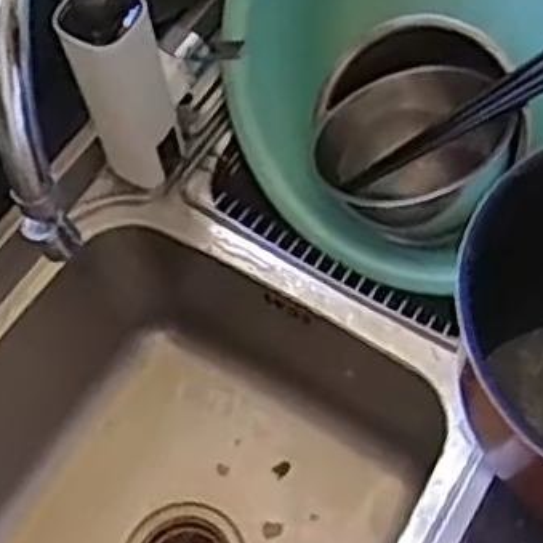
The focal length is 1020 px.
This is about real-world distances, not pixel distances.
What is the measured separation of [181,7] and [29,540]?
499 mm

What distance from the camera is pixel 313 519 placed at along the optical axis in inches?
36.15

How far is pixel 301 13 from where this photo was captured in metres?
0.90

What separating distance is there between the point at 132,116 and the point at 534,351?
13.62 inches

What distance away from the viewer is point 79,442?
99.2 centimetres

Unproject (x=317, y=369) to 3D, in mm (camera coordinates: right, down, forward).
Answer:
(43, 87, 932)

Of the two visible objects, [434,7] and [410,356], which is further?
[434,7]

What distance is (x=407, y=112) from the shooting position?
876 millimetres

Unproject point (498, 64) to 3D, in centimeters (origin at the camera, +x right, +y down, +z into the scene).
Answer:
(19.1, -17.3, 83.1)

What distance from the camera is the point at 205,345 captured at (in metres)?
0.97

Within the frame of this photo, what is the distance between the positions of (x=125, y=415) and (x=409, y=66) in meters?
0.42

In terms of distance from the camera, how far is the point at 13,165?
1.731ft

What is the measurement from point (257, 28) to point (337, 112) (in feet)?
0.36

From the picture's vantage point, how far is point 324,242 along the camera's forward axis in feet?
2.80

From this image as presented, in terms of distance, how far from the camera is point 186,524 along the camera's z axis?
0.94 m

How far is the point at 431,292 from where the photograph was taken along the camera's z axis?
2.663 ft

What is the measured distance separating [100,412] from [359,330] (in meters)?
0.32

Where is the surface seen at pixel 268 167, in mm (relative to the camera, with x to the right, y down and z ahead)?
(-2, -89, 868)

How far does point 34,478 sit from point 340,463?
0.29 metres
